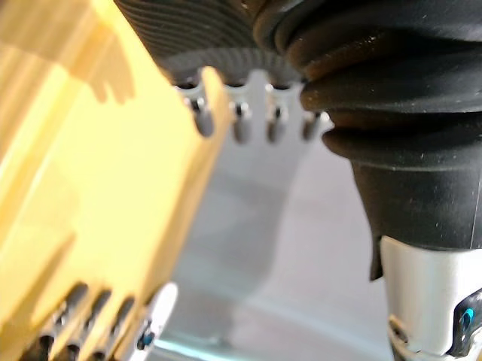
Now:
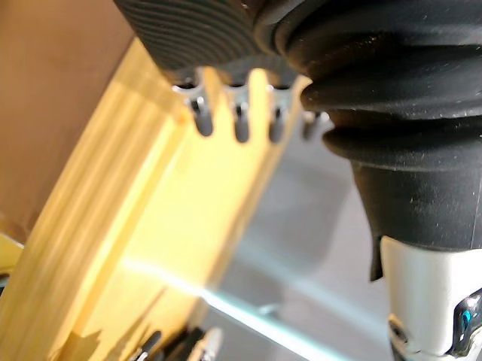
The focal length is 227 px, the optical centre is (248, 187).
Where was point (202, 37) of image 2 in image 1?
on the gripper
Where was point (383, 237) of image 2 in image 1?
on the gripper
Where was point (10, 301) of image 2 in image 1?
out of view
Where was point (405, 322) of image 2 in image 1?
on the gripper
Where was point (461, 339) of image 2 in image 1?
on the gripper
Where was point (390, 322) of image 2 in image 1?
on the gripper
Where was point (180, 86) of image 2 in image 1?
on the gripper
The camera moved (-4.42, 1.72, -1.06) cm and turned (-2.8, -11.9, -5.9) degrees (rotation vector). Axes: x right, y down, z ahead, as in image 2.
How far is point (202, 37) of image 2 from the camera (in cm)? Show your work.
Match in image 1: it moves with the camera, so can't triangulate
Depth by eye: about 8.4 cm
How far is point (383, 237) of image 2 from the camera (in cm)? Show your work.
Match in image 1: it moves with the camera, so can't triangulate
Depth by eye: about 8.4 cm
